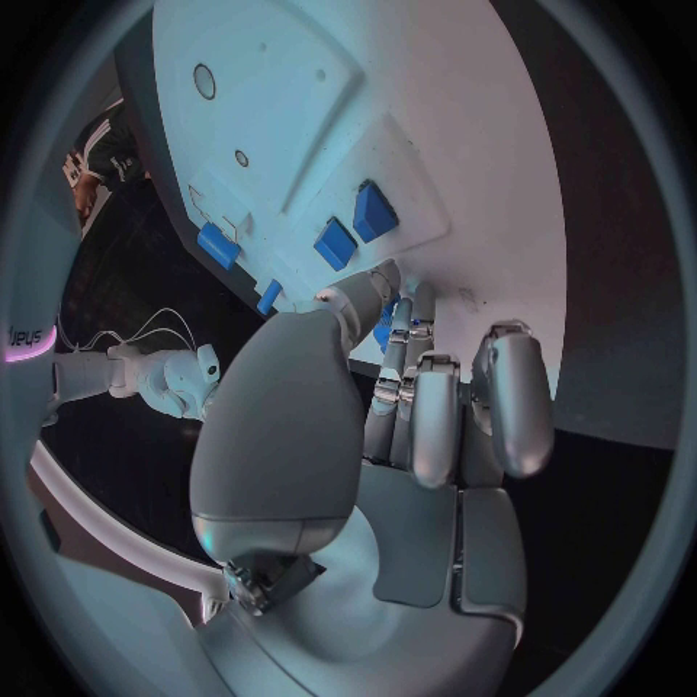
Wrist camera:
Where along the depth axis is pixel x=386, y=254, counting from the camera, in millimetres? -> Approximately 116 mm.
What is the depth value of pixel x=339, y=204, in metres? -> Somewhere near 0.102 m.
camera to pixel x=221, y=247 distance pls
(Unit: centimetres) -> 22.8 cm from the camera.
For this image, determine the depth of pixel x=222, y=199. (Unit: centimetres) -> Around 14.9 cm.
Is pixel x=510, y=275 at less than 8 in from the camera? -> Yes
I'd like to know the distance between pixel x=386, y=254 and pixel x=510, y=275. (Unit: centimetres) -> Close to 7.3 cm.
